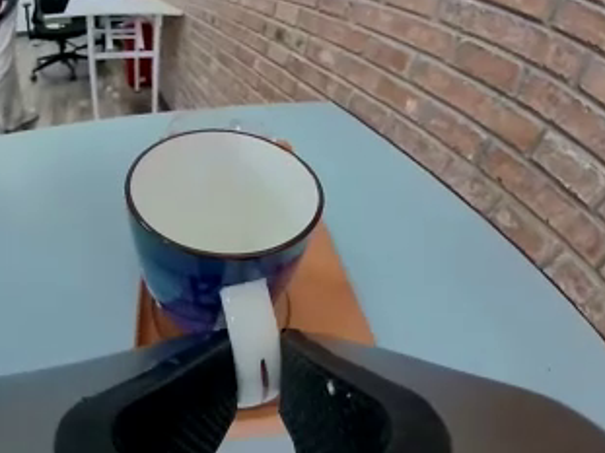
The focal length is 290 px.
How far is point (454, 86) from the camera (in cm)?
41.0
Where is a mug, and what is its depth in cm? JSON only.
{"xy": [203, 255], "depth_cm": 10.2}
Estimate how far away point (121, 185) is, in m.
0.334
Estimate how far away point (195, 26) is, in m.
1.296
